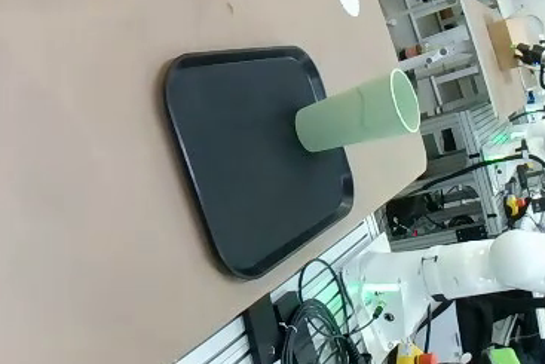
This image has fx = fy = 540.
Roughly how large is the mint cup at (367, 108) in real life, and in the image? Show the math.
Real span: about 17.2 cm
Edge pixels: (296, 122), (417, 99)
Span in the image = sqrt((417 - 296)^2 + (122 - 99)^2) = 123 px
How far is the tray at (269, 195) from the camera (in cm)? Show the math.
Real span: about 26.5 cm
Edge pixels: (229, 51), (295, 250)
Span in the image = sqrt((295 - 229)^2 + (250 - 51)^2) = 210 px
Depth = focal length * real span / span in the image = 540 * 26.5 / 210 = 68.1 cm
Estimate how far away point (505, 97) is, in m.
2.459
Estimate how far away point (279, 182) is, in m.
0.696
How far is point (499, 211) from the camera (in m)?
2.457
